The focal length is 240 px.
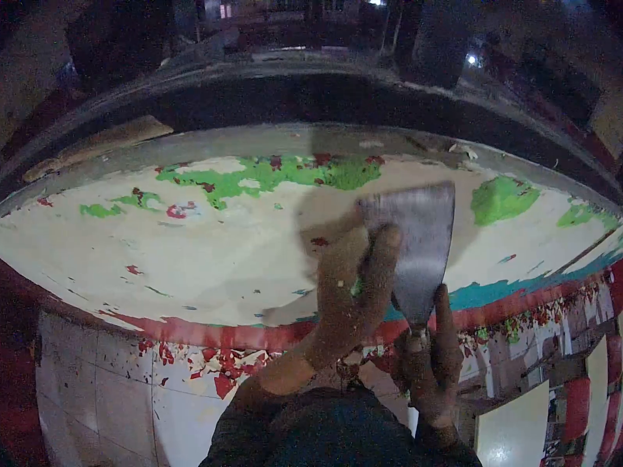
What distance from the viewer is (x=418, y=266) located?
17.3cm

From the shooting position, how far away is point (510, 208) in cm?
17.6

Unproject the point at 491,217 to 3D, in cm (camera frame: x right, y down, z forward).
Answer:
(18.0, -1.8, 19.1)

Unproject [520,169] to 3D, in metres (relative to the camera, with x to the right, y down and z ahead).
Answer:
(0.190, -0.061, 0.150)

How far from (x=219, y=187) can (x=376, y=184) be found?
105 millimetres

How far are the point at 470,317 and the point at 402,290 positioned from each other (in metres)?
1.591

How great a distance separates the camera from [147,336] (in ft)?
3.874

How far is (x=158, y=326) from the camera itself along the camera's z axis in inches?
47.01

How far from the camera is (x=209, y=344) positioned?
1.196 meters

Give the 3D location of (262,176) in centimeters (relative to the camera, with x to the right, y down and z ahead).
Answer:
(-3.0, -3.6, 14.5)

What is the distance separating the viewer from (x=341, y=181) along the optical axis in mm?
151

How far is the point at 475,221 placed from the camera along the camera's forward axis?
19.5cm

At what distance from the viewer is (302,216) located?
18.0 centimetres

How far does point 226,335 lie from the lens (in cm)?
123.9
